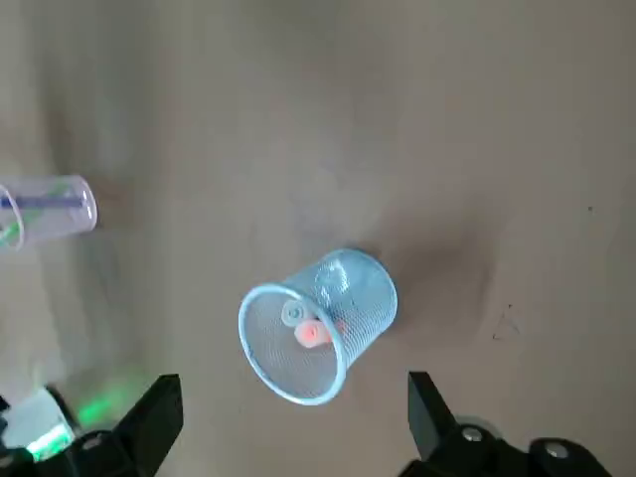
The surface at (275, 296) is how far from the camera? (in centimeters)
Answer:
Maybe 26.8 centimeters.
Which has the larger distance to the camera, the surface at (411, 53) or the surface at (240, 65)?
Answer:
The surface at (240, 65) lies farther out.
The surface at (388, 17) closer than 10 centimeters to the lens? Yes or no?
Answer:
no
